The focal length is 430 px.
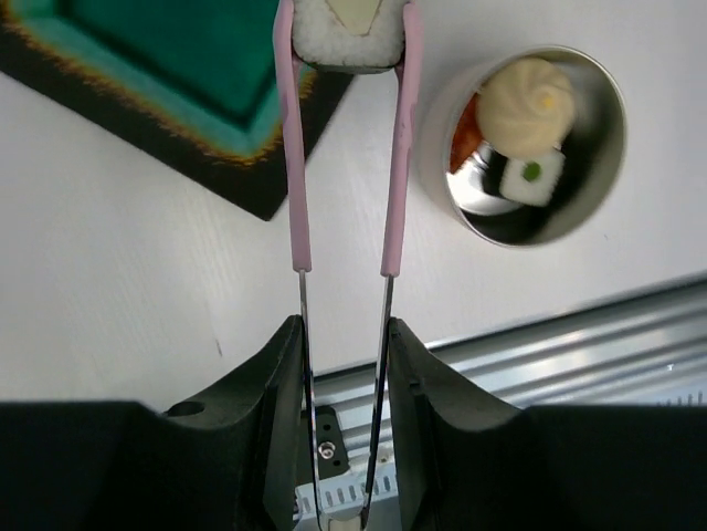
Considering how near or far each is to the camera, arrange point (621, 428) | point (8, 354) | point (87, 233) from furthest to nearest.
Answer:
point (8, 354)
point (87, 233)
point (621, 428)

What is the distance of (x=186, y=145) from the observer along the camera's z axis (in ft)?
0.855

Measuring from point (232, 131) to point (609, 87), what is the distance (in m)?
0.223

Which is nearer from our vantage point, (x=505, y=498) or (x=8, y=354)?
(x=505, y=498)

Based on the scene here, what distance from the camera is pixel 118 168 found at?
279 mm

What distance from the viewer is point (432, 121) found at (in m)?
0.275

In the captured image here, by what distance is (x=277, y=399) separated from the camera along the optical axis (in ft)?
0.262

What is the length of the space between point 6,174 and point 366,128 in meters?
0.233

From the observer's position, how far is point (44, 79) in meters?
0.236

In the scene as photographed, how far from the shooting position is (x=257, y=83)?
0.869 ft

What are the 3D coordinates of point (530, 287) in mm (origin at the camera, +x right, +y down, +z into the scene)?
(145, 14, 353)

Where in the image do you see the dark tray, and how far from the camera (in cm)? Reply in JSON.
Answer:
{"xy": [145, 90], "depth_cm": 25.3}

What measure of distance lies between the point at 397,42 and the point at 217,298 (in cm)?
24.5

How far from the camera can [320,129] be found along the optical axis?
264mm

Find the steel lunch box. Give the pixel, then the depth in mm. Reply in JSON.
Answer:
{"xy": [607, 166], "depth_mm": 268}

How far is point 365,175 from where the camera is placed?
0.995ft

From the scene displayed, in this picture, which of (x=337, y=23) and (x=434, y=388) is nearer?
(x=434, y=388)

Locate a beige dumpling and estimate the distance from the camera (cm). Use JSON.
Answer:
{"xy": [533, 102], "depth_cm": 24.5}

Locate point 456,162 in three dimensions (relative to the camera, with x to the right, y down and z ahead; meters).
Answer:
(0.068, -0.072, 0.288)

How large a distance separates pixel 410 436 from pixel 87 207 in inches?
11.38
